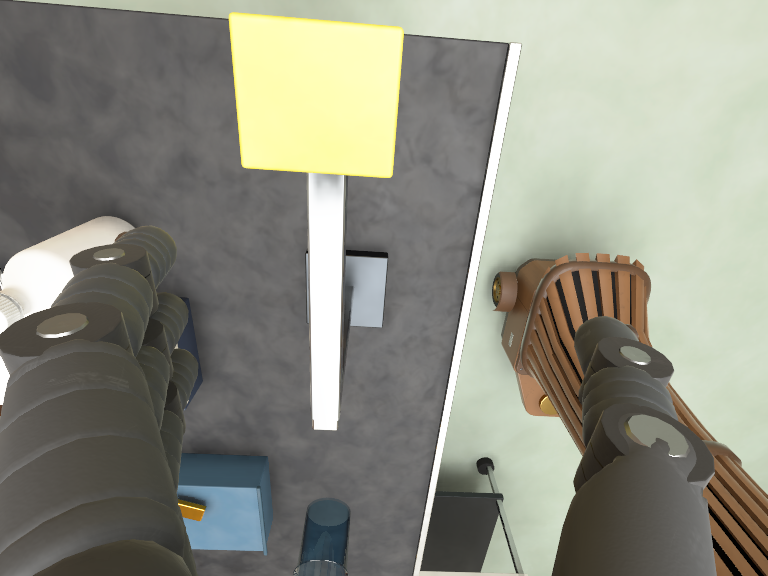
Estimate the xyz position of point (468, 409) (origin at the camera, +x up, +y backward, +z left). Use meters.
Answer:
(-0.538, -1.732, -0.374)

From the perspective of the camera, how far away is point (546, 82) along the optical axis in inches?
45.76

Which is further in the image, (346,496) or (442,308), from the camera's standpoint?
(346,496)

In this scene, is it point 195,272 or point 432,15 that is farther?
point 432,15

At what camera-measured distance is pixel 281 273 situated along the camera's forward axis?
1.634ft

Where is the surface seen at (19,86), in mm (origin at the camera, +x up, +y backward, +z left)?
(207, -401, 374)

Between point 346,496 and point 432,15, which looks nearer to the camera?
point 346,496

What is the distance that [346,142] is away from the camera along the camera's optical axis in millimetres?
175

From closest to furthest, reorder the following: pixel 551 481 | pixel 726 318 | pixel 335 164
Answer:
pixel 335 164 → pixel 726 318 → pixel 551 481

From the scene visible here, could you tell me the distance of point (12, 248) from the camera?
1.569 feet

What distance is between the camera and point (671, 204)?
4.370 ft

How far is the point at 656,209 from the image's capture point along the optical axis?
4.394ft

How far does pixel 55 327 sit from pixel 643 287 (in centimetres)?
134.9

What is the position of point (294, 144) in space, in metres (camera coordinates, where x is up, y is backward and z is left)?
(0.064, -0.175, 0.040)

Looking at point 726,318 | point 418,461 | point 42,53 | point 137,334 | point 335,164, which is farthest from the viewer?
point 726,318

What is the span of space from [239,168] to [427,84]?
224mm

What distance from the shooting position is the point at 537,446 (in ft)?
6.038

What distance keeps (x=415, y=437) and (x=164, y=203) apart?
48.9cm

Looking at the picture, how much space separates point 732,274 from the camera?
1453mm

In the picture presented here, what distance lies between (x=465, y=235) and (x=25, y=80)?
1.623 ft

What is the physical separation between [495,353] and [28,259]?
1.498 meters

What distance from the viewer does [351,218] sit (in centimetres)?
46.7

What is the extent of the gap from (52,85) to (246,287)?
283 millimetres
